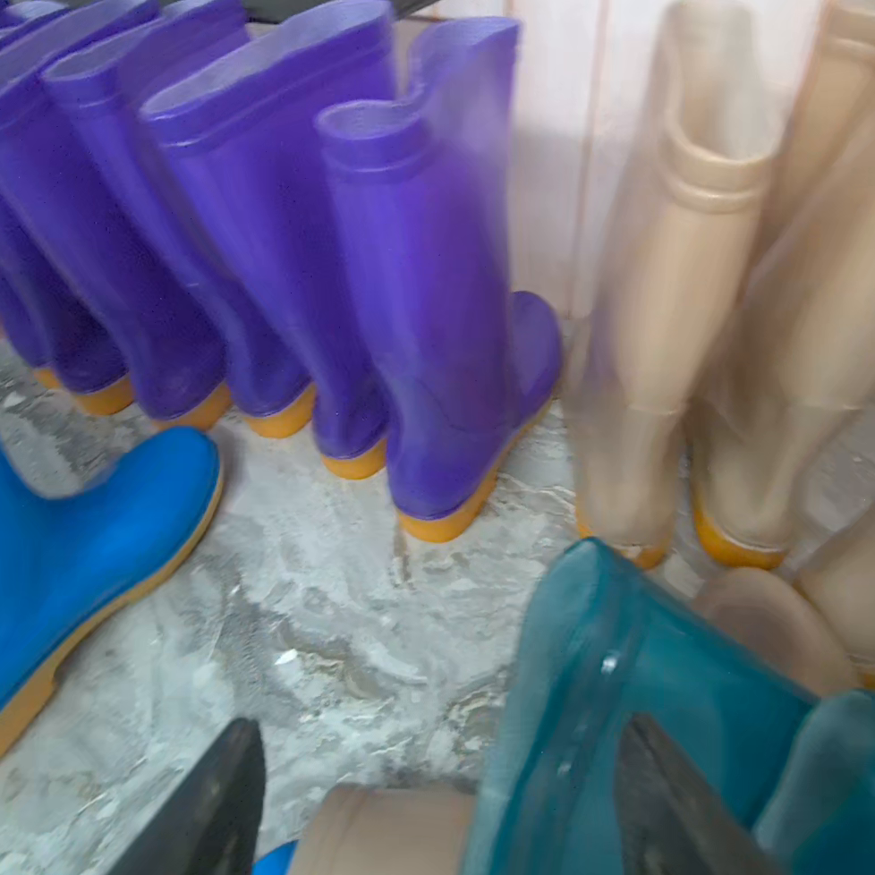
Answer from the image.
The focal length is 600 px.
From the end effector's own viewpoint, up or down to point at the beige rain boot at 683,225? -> up
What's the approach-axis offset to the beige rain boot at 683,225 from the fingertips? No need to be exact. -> 15 centimetres
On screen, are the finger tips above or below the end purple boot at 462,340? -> below
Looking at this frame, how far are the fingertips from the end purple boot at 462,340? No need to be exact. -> 23 centimetres
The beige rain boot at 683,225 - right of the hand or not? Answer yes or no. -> yes
